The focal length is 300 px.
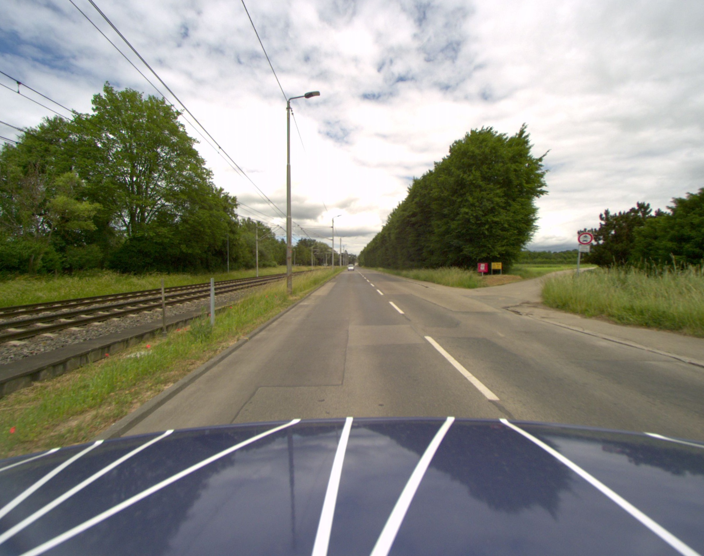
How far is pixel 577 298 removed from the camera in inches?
389

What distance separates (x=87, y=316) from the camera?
980cm

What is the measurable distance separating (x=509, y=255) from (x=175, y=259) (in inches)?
1380

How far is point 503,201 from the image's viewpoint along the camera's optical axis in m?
21.4

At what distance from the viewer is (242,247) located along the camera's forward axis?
57621 millimetres

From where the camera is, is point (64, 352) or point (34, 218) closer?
point (64, 352)

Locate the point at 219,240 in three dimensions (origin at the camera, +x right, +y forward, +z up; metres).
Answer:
(-17.81, 40.16, 5.03)

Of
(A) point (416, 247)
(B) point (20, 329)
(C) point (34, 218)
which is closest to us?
(B) point (20, 329)

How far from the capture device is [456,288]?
19571mm

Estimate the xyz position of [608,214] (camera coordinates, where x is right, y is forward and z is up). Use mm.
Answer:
(19530, 22704, 4862)

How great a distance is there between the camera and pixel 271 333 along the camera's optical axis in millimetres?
7458

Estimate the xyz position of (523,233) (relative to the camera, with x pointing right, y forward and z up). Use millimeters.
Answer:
(13351, 23279, 3508)

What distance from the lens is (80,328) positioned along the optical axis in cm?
791

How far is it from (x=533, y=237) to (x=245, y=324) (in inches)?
877

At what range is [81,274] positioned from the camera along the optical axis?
23.7m

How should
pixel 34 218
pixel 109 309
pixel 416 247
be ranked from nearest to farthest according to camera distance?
pixel 109 309
pixel 34 218
pixel 416 247

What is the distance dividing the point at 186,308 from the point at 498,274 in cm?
2055

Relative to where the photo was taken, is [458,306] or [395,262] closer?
[458,306]

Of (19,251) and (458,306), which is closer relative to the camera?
(458,306)

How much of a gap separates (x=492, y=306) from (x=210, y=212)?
31.4 m

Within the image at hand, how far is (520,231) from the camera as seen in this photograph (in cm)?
2330

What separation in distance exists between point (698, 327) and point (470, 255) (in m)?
18.4

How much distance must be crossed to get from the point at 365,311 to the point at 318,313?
1.64 m
